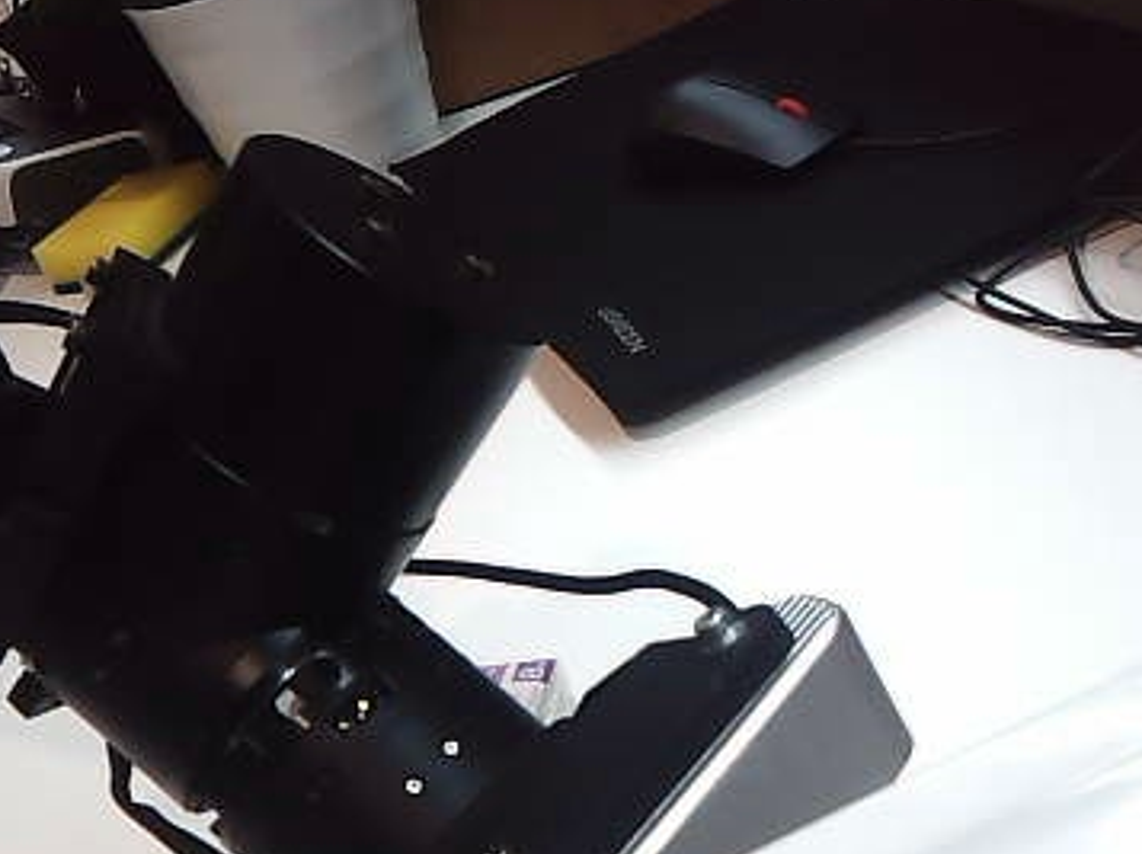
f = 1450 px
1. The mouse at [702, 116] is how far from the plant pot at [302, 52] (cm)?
Around 26 centimetres.
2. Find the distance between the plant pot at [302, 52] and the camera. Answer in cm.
Around 79 centimetres.
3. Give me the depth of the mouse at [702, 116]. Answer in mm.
Around 653 millimetres.
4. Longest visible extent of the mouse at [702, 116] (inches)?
Around 4 inches.
